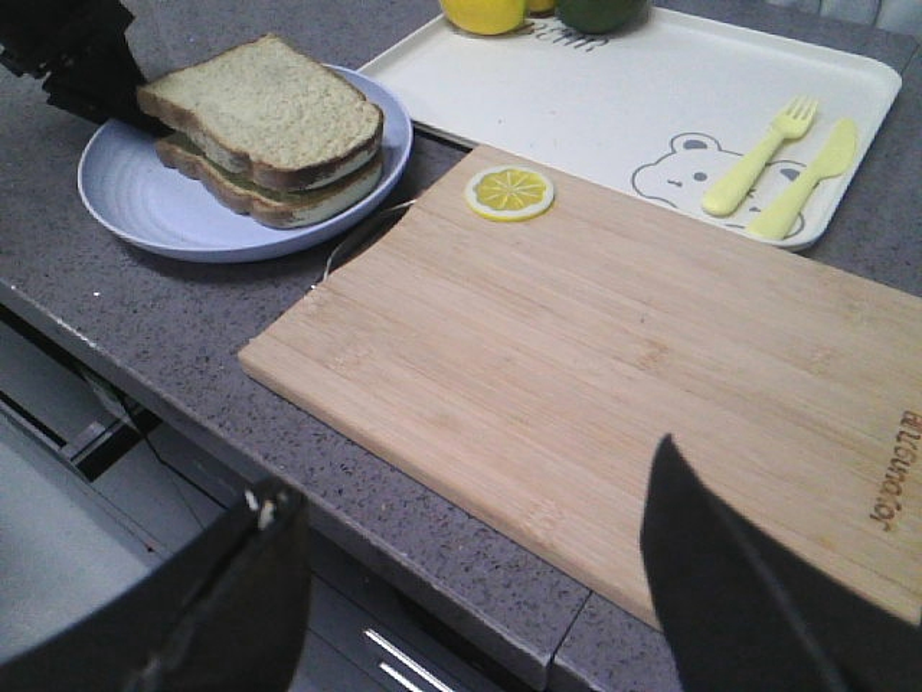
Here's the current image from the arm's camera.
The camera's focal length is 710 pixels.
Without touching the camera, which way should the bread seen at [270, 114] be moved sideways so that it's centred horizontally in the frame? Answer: right
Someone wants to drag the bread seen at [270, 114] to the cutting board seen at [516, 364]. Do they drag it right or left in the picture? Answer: right
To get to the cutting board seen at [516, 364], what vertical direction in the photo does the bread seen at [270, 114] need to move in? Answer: down
